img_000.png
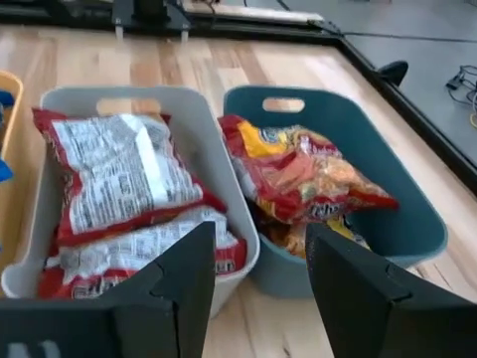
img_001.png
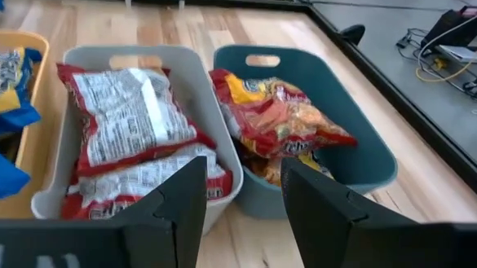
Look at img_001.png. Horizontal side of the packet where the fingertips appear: right
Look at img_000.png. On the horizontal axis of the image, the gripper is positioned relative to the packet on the right.
